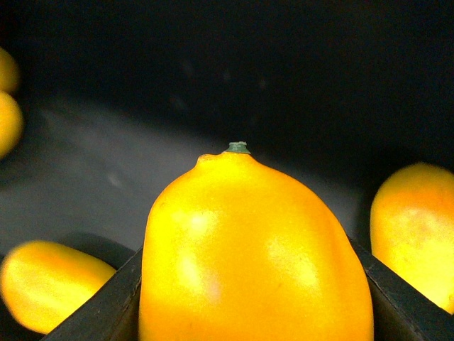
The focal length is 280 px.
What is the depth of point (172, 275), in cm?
6.4
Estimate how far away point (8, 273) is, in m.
0.210
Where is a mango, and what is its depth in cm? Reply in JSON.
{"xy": [255, 249], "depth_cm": 6.3}
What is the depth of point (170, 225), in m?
0.069
